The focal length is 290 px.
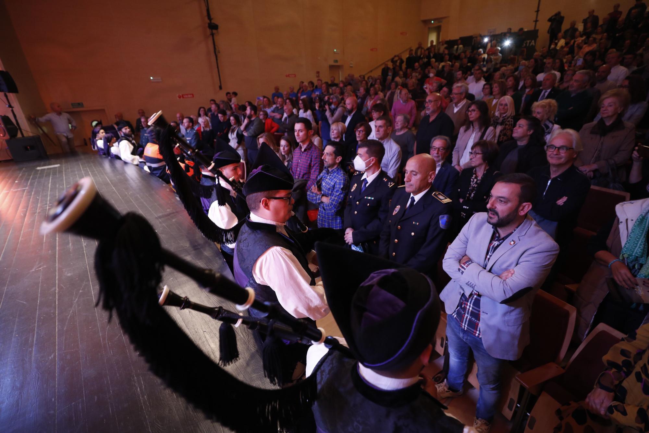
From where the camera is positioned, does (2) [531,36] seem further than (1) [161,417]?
Yes

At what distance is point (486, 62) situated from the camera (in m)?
10.8

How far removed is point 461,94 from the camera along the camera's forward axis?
4.98m

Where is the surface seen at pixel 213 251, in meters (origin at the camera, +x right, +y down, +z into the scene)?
(-1.42, 0.44, 3.77)

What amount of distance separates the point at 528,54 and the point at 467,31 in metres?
6.61

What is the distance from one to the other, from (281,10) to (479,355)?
16.9m

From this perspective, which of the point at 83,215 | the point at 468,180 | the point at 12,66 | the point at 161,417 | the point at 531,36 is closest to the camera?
the point at 83,215

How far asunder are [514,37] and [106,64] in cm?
1740

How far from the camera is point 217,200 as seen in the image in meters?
2.76

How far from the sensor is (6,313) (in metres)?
2.72

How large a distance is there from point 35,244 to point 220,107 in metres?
7.54

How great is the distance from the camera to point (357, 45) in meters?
17.5

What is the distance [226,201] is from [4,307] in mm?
2324

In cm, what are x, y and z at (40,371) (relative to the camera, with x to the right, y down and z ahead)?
(-206, 113, 213)

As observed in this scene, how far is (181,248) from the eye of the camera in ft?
12.7

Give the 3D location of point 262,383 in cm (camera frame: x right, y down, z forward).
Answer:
(-43, 116, 204)

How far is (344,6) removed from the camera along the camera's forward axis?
1633cm

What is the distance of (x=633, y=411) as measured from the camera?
1.28 metres

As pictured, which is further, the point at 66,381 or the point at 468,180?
the point at 468,180

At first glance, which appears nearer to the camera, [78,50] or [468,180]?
[468,180]

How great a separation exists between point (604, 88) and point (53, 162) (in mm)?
14253

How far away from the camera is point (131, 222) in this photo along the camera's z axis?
617mm

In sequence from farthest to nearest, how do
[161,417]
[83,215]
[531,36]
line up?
[531,36] → [161,417] → [83,215]
